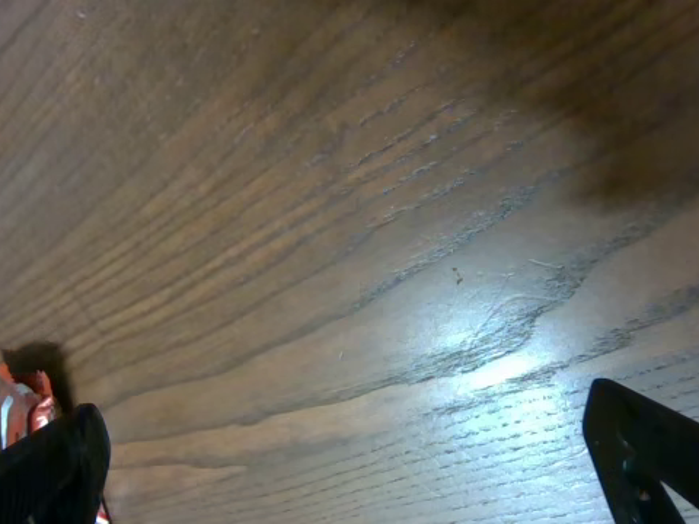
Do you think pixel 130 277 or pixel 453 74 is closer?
pixel 453 74

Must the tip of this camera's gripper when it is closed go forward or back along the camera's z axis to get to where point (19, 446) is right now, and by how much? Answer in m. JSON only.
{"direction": "back", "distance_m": 0.021}

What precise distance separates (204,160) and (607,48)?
122mm

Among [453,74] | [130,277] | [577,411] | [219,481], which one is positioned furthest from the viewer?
[219,481]

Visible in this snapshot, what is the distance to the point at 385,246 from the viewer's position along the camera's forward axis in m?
0.151

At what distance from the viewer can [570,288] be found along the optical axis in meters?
0.137

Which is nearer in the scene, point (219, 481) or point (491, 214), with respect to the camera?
point (491, 214)

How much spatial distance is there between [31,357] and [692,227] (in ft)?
0.910

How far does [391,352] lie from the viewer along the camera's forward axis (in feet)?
0.538

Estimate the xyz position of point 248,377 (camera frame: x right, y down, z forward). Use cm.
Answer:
(-4.1, 4.7, 18.9)

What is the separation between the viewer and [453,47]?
12.5 centimetres

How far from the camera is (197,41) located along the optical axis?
0.146 meters

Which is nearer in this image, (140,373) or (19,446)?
(19,446)

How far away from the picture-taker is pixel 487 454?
0.544 feet

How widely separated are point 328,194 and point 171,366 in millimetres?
109

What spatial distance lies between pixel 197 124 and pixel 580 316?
0.441 ft

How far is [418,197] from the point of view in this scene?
0.142 m

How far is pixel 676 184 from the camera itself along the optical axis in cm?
12.0

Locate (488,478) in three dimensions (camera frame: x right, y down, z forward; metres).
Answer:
(0.049, 0.077, 0.169)

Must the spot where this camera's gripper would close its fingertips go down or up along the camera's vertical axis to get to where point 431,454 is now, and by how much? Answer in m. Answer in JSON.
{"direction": "down", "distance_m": 0.036}

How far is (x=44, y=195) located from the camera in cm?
19.0

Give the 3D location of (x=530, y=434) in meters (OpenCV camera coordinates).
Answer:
(0.060, 0.057, 0.158)

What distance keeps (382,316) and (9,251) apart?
17.5 cm

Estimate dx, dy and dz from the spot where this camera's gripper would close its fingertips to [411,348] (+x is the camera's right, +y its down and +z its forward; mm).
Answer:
(25, -5, 66)

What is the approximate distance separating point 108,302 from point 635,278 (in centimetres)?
19.5

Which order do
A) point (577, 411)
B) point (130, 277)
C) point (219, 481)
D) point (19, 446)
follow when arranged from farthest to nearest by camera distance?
point (219, 481) → point (130, 277) → point (577, 411) → point (19, 446)

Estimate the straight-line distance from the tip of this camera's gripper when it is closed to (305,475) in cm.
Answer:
11.9
